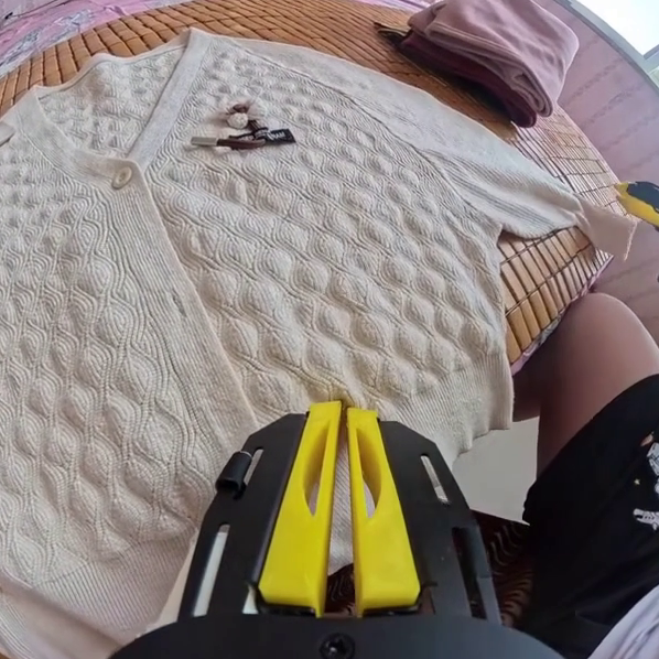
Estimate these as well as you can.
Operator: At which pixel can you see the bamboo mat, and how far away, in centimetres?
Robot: (546, 262), 29 centimeters
